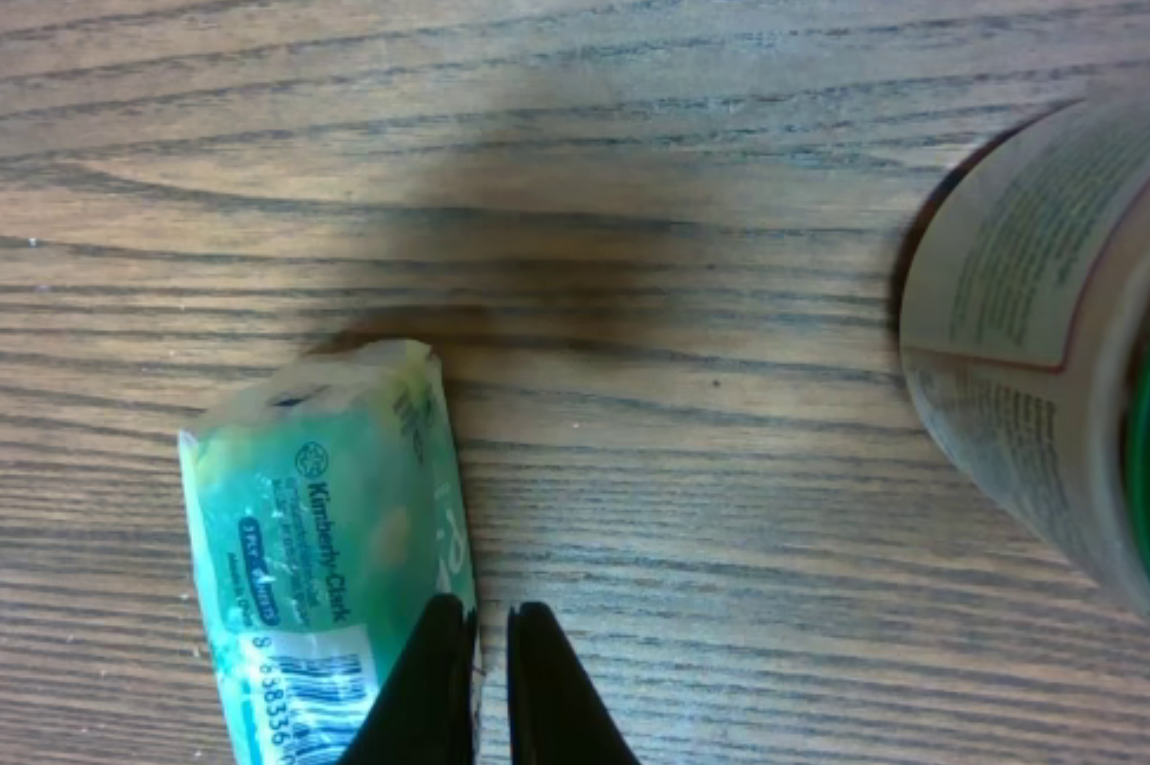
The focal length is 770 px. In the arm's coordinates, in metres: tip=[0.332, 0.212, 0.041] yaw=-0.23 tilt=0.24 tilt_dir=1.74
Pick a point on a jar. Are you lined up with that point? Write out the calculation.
Jar: pixel (1111, 341)
Where the gripper would land: (538, 491)
Offset right in the image ≈ 0.057 m
Offset up in the image ≈ 0.041 m
Image right, in the arm's axes = (cos(yaw), sin(yaw)) = (cos(-0.23), sin(-0.23)) = (0.974, -0.228)
Image up, in the arm's axes = (-sin(yaw), cos(yaw)) = (0.228, 0.974)
Move = offset right × image right + offset up × image up = 0.057 × (0.974, -0.228) + 0.041 × (0.228, 0.974) = (0.065, 0.027) m
New position = tip + move = (0.332, 0.212) + (0.065, 0.027) = (0.397, 0.239) m
Distance to move = √(0.065² + 0.027²) = 0.070 m
Lined up (within 0.02 m)? 0.070 ≥ 0.02, so no
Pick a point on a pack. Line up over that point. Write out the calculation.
Pack: pixel (319, 553)
Where the gripper would land: (538, 491)
Offset right in the image ≈ -0.022 m
Offset up in the image ≈ 0.012 m, ignoring height (the point only appears below the landing spot because of the viewpoint)
Image right, in the arm's axes = (cos(yaw), sin(yaw)) = (cos(-0.23), sin(-0.23)) = (0.974, -0.228)
Image up, in the arm's axes = (-sin(yaw), cos(yaw)) = (0.228, 0.974)
Move = offset right × image right + offset up × image up = -0.022 × (0.974, -0.228) + 0.012 × (0.228, 0.974) = (-0.019, 0.017) m
New position = tip + move = (0.332, 0.212) + (-0.019, 0.017) = (0.313, 0.229) m
Distance to move = √((-0.019)² + 0.017²) = 0.025 m
Lined up before moving (within 0.02 m)? 0.025 ≥ 0.02, so no
